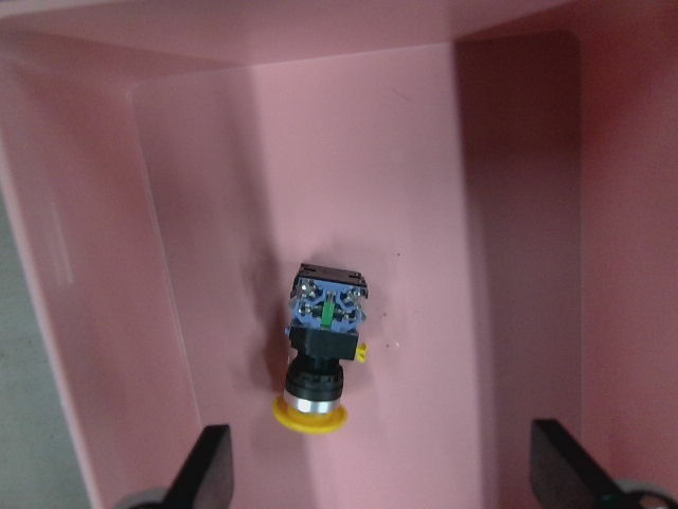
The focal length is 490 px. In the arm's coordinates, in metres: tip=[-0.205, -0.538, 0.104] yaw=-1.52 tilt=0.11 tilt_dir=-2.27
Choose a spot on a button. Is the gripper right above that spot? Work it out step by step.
Button: at (323, 350)
Where the gripper would land: (354, 349)
Gap right in the picture ≈ -0.015 m
Gap up in the picture ≈ 0.001 m
Picture right, in the arm's axes = (cos(yaw), sin(yaw)) = (cos(-1.52), sin(-1.52)) = (0.051, -0.999)
Picture up, in the arm's axes = (-sin(yaw), cos(yaw)) = (0.999, 0.051)
Move = gap right × picture right + gap up × picture up = -0.015 × (0.051, -0.999) + 0.001 × (0.999, 0.051) = (0.000, 0.015) m
Goal = tip + move = (-0.205, -0.538) + (0.000, 0.015) = (-0.205, -0.523) m
Distance to move = √(0.000² + 0.015²) = 0.015 m
Lined up (within 0.02 m)? 0.015 < 0.02, so yes
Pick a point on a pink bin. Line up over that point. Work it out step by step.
Pink bin: at (106, 266)
Where the gripper would land: (354, 349)
Gap right in the picture ≈ -0.100 m
Gap up in the picture ≈ 0.051 m
Picture right, in the arm's axes = (cos(yaw), sin(yaw)) = (cos(-1.52), sin(-1.52)) = (0.051, -0.999)
Picture up, in the arm's axes = (-sin(yaw), cos(yaw)) = (0.999, 0.051)
Move = gap right × picture right + gap up × picture up = -0.100 × (0.051, -0.999) + 0.051 × (0.999, 0.051) = (0.046, 0.103) m
Goal = tip + move = (-0.205, -0.538) + (0.046, 0.103) = (-0.159, -0.435) m
Distance to move = √(0.046² + 0.103²) = 0.113 m
Lined up before moving (within 0.02 m)? 0.113 ≥ 0.02, so no
